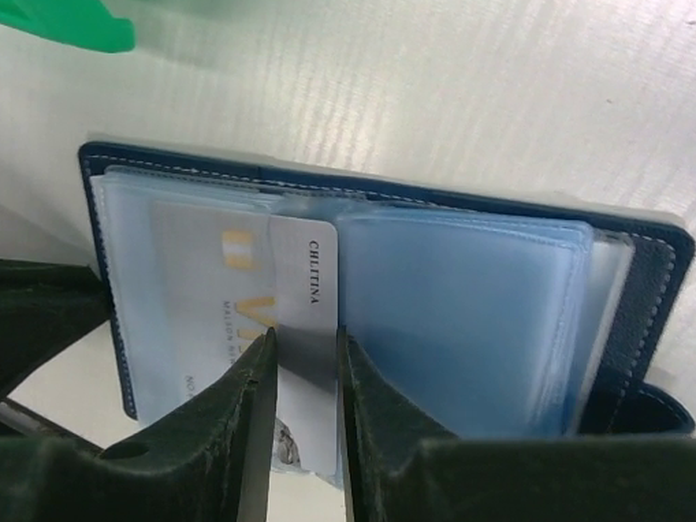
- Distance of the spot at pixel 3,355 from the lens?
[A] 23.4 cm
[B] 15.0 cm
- B
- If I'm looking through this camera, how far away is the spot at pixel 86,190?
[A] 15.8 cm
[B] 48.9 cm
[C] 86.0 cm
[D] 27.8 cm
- A
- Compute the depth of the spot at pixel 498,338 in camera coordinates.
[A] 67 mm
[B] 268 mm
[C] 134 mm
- C
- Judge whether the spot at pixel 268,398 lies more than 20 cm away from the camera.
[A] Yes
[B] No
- B
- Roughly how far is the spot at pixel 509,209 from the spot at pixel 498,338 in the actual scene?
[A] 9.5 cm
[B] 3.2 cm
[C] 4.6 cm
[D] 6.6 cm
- B
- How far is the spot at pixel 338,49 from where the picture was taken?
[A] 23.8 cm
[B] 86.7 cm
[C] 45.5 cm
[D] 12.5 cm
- D
